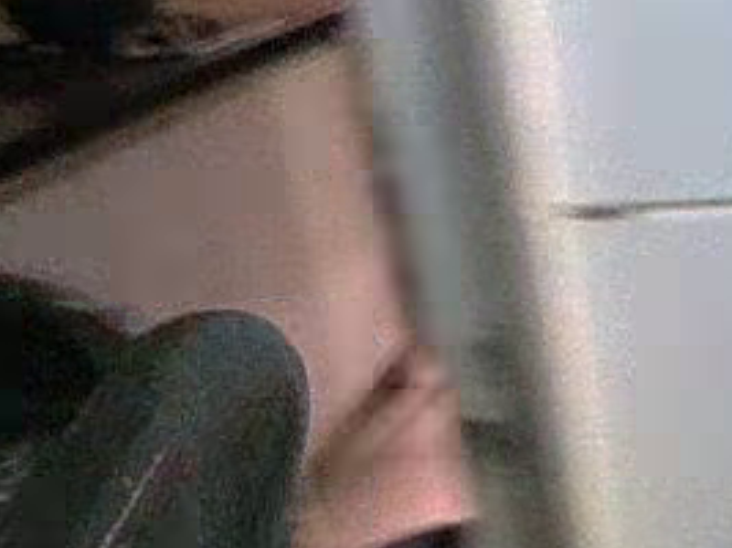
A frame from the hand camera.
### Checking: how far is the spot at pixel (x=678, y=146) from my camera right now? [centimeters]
about 33.8 centimeters

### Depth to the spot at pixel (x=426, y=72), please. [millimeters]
about 343 millimeters

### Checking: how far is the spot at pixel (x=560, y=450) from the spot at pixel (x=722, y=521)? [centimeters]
about 6.3 centimeters

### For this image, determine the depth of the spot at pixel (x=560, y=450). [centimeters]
about 39.5 centimeters

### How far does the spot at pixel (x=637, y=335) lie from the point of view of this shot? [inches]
about 14.6 inches

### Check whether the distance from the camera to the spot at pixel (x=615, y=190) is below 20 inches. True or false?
true

